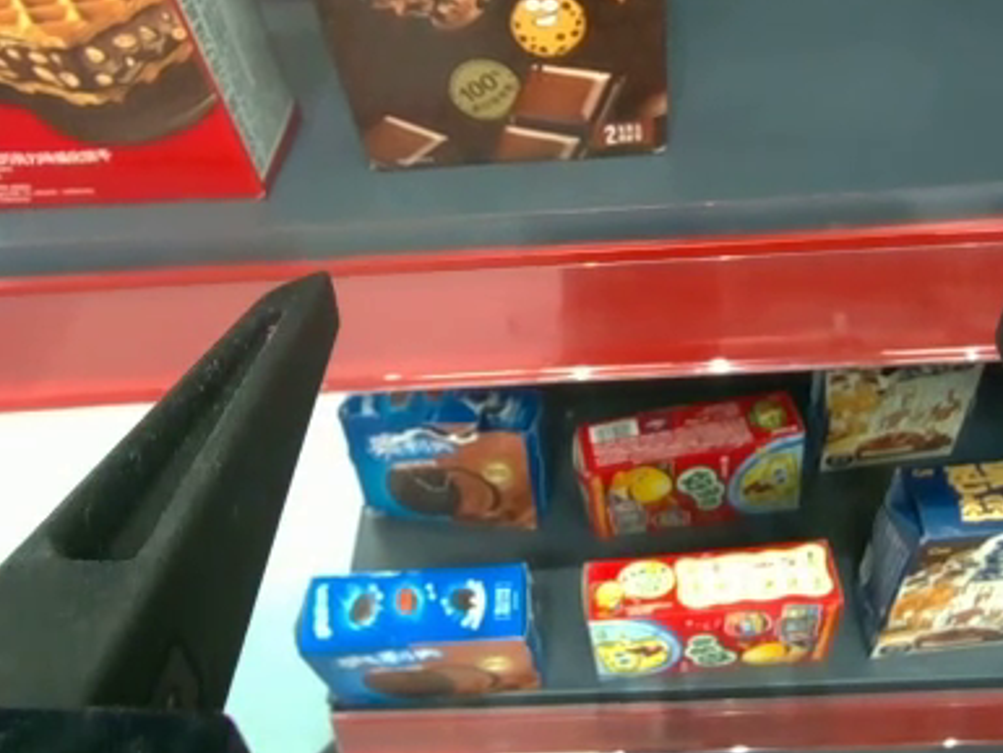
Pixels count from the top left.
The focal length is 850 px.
If the robot grabbed at the view's centre and missed the red box at (707, 610), on which side of the red box at (707, 610) did that attempt land, left or right?
left
Would cropping away the right half of the photo leave the cookie box at (694, 465) in it?
no
